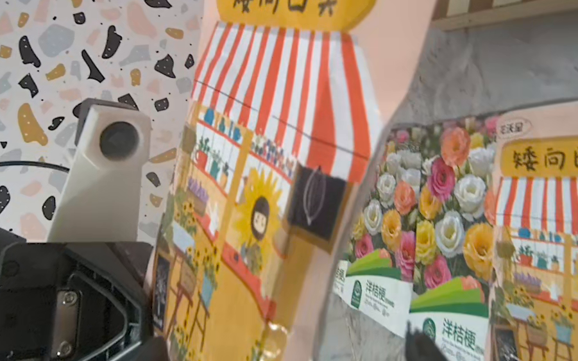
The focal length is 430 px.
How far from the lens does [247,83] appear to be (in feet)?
0.43

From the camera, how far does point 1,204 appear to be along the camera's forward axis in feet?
2.52

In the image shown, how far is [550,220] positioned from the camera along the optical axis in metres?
0.26

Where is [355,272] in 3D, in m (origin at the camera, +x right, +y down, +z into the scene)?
(0.071, 0.089, 0.485)

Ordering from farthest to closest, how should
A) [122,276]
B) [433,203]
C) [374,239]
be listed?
[374,239]
[433,203]
[122,276]

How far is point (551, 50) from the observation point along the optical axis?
0.27 meters

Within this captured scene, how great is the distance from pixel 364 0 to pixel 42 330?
0.737 ft

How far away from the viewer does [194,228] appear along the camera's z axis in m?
0.16

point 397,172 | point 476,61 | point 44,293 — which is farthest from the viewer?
point 397,172

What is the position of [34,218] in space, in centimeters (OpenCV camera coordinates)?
(-45.2, 5.8, 78.4)

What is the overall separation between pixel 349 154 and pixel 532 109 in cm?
24.4

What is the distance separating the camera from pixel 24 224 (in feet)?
2.56

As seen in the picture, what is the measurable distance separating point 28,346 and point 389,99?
22.4 centimetres

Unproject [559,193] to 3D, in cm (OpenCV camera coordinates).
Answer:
(16.1, 0.5, 26.0)

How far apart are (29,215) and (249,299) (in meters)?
0.80

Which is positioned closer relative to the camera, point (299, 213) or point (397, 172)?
point (299, 213)

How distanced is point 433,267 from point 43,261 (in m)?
0.28

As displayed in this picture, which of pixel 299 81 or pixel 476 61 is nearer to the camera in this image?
pixel 299 81

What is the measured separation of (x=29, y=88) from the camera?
0.76 m

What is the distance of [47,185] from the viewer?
2.572ft

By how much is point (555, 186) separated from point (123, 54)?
29.49 inches

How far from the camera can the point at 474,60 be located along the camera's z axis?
34.2cm

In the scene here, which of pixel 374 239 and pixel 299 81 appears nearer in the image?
pixel 299 81
